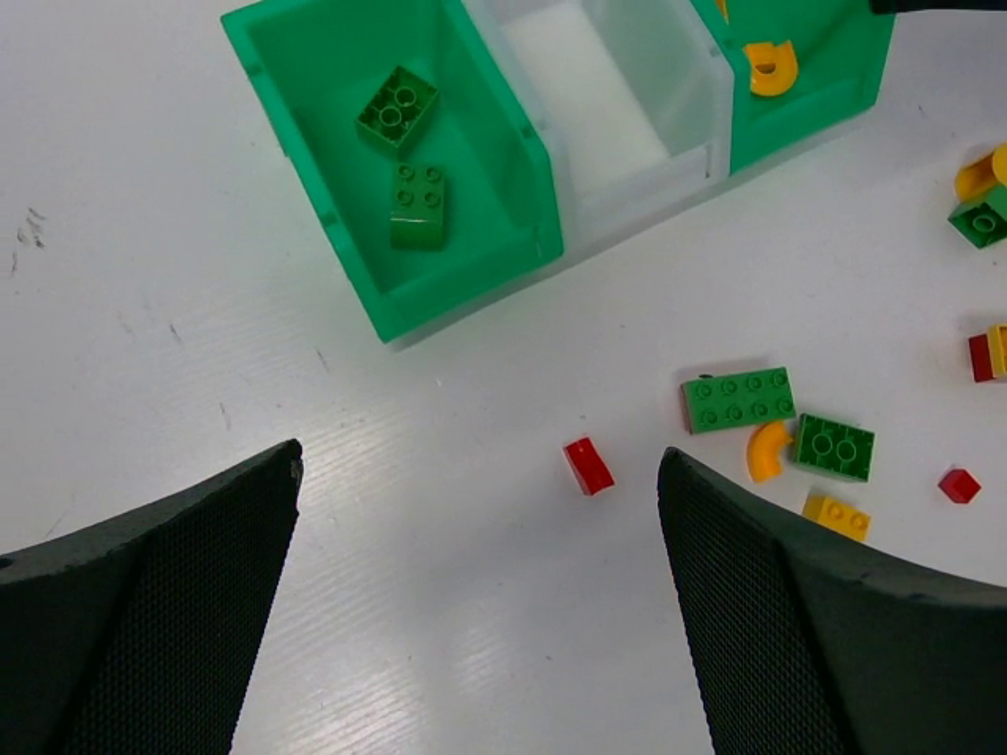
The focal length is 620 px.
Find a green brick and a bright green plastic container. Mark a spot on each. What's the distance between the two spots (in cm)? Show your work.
Green brick: pixel (743, 400), depth ≈ 36.4 cm
Bright green plastic container: pixel (317, 58), depth ≈ 35.8 cm
Gap across the image ≈ 32.1 cm
Depth gap = 36.4 − 35.8 = 0.6 cm
Total distance = √(gap across the image² + depth gap²) = √(32.1² + 0.6²) = 32.1 cm
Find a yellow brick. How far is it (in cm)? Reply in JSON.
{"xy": [823, 507], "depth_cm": 36.9}
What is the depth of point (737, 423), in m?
0.36
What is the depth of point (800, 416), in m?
0.40
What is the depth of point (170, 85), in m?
0.39
